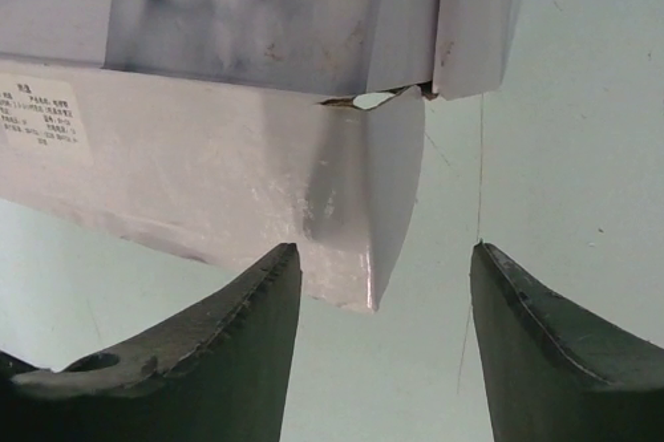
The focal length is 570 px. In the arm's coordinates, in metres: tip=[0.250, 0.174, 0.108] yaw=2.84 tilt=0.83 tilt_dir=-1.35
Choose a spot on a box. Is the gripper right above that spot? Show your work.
Box: pixel (130, 28)
Spot straight below the gripper: (385, 254)
Offset right in the picture ≈ -0.080 m
Offset up in the picture ≈ 0.060 m
Picture right, in the arm's axes = (cos(yaw), sin(yaw)) = (cos(2.84), sin(2.84)) = (-0.955, 0.297)
Picture up, in the arm's axes = (-sin(yaw), cos(yaw)) = (-0.297, -0.955)
Move = offset right · picture right + offset up · picture up = -0.080 · (-0.955, 0.297) + 0.060 · (-0.297, -0.955) = (0.059, -0.081) m
Goal = tip + move = (0.250, 0.174) + (0.059, -0.081) = (0.309, 0.093) m
Distance to move = √(0.059² + (-0.081)²) = 0.100 m
Lined up (within 0.02 m)? 0.100 ≥ 0.02, so no
